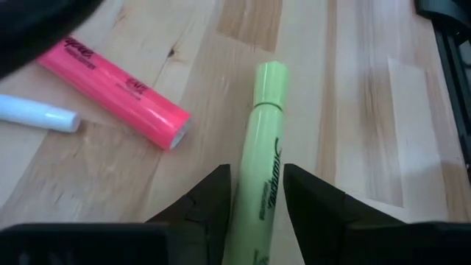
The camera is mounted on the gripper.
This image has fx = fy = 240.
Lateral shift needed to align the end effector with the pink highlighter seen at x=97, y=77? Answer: Probably 6.3 centimeters left.
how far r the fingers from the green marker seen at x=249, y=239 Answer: That's about 3.2 centimeters.
